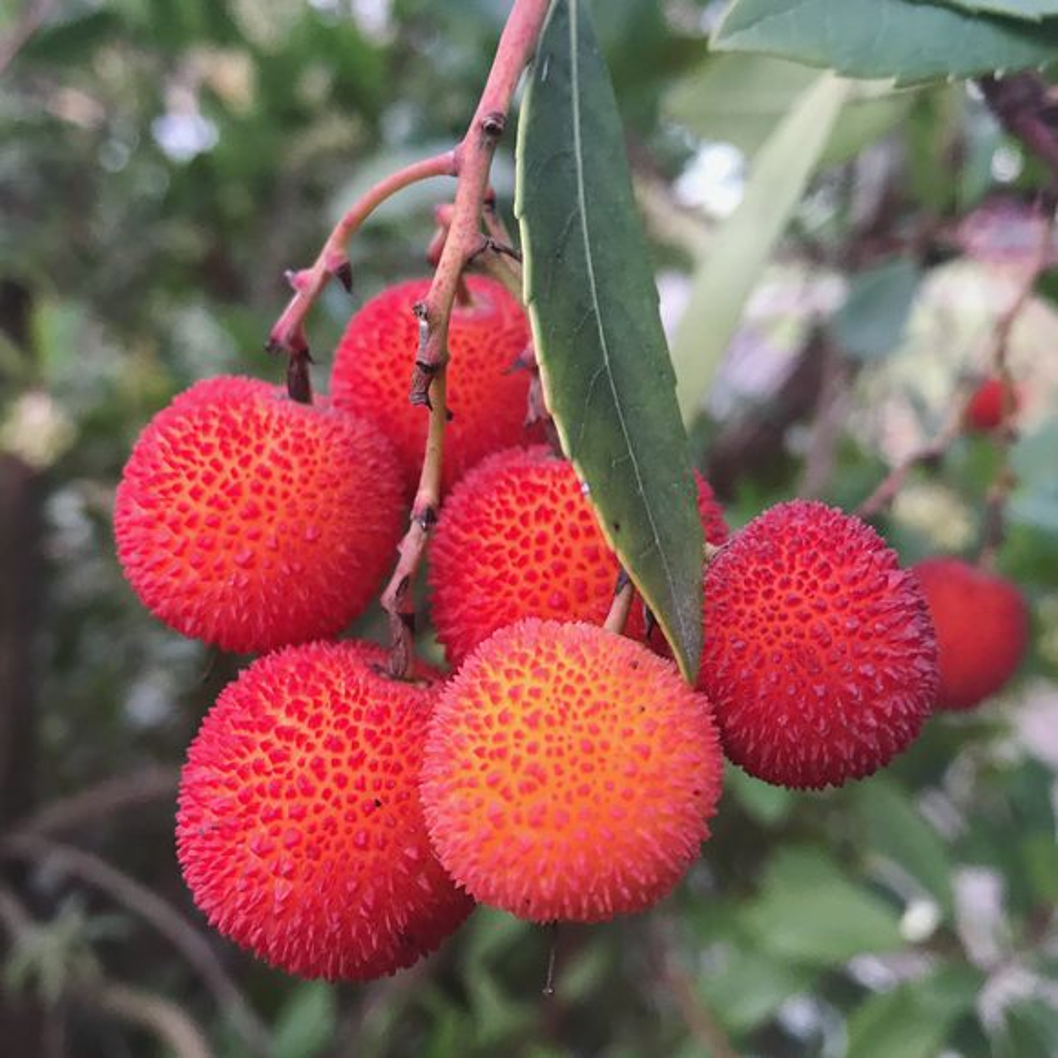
Edge to edge, the orange-red fruit at 316,818 spans one inch.
The long green leaf at 750,239 sits seven inches from the camera.
Between the twig at 1007,393 and the pinkish-brown stem at 340,256, the one that comes first in depth is the pinkish-brown stem.
